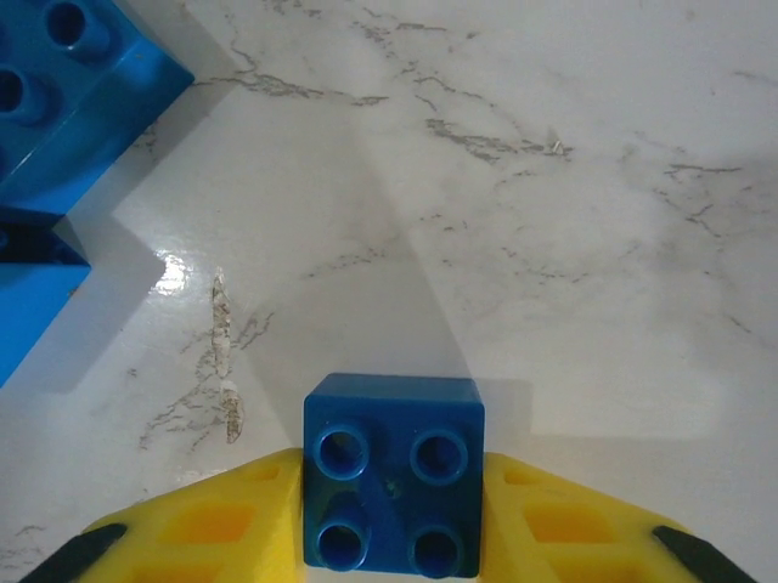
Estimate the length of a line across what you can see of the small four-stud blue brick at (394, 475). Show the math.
Actual span ≈ 3.1 cm
Edges: (303, 473), (482, 478)
Apparent span = √((482 − 303)² + (478 − 473)²) = 179 px
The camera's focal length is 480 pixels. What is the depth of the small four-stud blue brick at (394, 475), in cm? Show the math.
Depth = focal length × actual span / apparent span = 480 × 3.1 / 179 = 8.3 cm
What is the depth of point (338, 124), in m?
0.10
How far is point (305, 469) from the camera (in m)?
0.08
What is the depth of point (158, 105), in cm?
10.0
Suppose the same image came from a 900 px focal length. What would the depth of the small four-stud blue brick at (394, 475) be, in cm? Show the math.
Depth = focal length × actual span / apparent span = 900 × 3.1 / 179 = 15.6 cm
